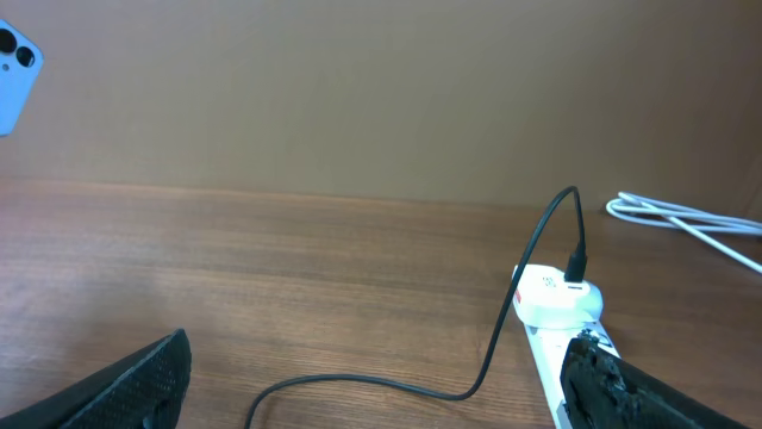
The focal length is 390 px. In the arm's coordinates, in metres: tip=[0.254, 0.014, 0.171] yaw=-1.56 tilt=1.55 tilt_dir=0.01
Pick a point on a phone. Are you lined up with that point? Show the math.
Phone: at (22, 58)
Going straight down, the gripper lands: below the picture
Gap right in the picture ≈ -0.237 m
Gap up in the picture ≈ 0.200 m
Picture right, in the arm's axes = (cos(yaw), sin(yaw)) = (cos(-1.56), sin(-1.56)) = (0.011, -1.000)
Picture up, in the arm's axes = (-sin(yaw), cos(yaw)) = (1.000, 0.011)
Move = gap right * picture right + gap up * picture up = -0.237 * (0.011, -1.000) + 0.200 * (1.000, 0.011) = (0.197, 0.239) m
Target = tip + move = (0.254, 0.014) + (0.197, 0.239) = (0.451, 0.253) m
Length of the move = sqrt(0.197^2 + 0.239^2) = 0.310 m
Lined up (within 0.02 m)? 0.310 >= 0.02, so no
